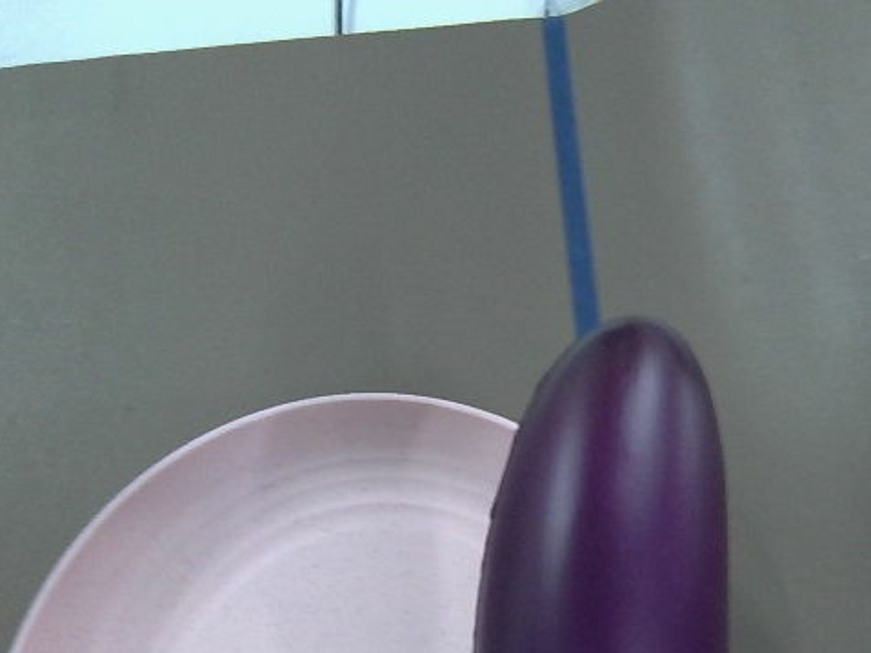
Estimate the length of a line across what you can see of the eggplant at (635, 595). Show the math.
Actual size ≈ 4.2 cm
Edge pixels: (479, 595), (728, 595)
Size in pixels = 728 - 479 = 249 px
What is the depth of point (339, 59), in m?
0.36
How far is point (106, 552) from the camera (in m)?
0.27
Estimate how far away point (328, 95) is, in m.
0.35
